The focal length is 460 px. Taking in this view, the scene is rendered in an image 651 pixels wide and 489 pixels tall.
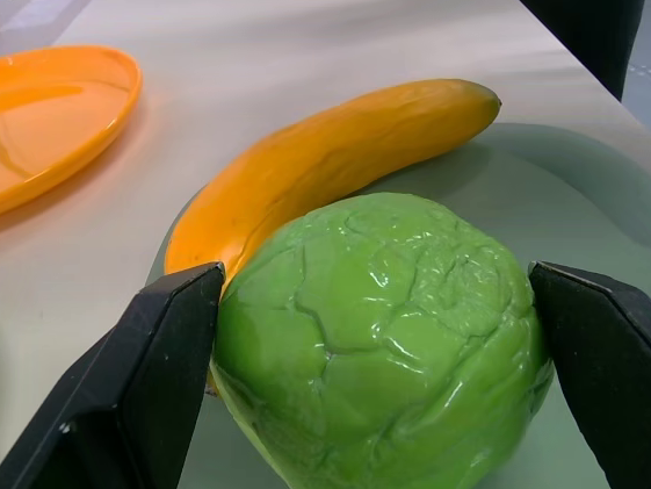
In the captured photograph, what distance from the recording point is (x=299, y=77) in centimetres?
29.3

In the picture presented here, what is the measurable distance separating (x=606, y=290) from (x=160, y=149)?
23.6 cm

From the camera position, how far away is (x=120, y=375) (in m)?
0.061

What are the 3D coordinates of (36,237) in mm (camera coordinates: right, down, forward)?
(-135, -3, 217)

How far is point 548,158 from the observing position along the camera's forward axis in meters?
0.195

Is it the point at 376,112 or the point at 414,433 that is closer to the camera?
the point at 414,433

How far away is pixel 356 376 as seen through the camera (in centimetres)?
7.3

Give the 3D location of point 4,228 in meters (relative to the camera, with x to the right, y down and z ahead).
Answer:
(-0.155, -0.008, 0.225)

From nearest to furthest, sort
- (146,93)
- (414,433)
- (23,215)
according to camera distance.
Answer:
(414,433), (23,215), (146,93)

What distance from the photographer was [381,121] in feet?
0.595

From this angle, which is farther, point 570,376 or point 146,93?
point 146,93

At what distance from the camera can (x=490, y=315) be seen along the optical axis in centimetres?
8.1

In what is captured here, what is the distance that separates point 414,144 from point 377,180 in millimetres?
22

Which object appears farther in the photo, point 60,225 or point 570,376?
point 60,225

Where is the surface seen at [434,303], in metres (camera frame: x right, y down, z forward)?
(0.019, 0.010, 0.080)

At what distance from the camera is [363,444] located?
0.234 ft

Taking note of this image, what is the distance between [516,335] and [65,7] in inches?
23.24

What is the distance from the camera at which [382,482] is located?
7.3 cm

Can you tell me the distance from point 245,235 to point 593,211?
5.12 inches

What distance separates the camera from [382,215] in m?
0.096

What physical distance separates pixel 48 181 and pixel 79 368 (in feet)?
0.646

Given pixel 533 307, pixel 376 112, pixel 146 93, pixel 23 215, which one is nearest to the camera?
pixel 533 307

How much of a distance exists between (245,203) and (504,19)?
0.858 ft
